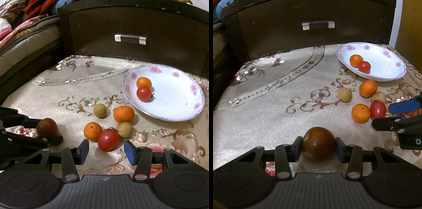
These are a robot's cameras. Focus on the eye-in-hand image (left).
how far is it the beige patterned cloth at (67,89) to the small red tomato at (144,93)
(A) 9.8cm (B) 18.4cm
(B) 18.4cm

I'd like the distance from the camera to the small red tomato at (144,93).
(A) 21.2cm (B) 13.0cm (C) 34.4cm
(A) 21.2cm

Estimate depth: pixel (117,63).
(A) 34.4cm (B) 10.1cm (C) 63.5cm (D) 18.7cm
(A) 34.4cm

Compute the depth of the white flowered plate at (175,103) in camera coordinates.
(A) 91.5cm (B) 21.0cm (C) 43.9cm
(B) 21.0cm

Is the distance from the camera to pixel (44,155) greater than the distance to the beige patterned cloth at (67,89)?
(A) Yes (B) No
(B) No

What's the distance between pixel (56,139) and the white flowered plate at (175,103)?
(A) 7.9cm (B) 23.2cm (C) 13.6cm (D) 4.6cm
(B) 23.2cm

